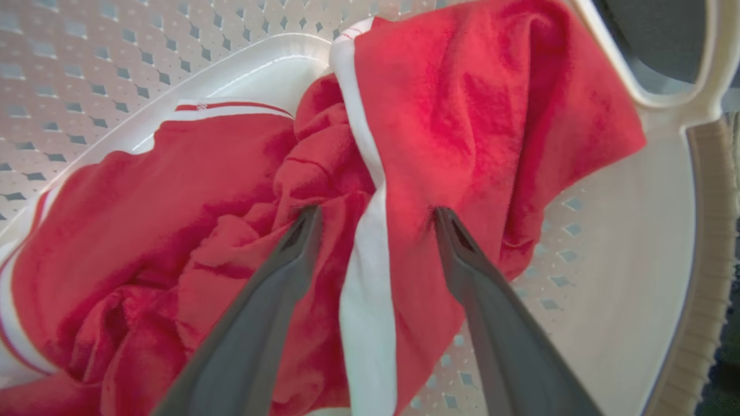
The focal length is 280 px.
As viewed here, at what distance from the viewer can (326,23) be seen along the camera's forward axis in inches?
6.91

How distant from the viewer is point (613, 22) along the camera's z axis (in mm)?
280

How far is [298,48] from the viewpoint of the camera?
0.631 feet

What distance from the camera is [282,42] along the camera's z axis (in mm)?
188

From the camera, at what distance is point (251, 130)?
177mm

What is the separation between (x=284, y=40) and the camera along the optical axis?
187 mm

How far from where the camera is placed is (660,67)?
11.06 inches

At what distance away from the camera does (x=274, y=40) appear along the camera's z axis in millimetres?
186

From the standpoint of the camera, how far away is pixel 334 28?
6.97 inches
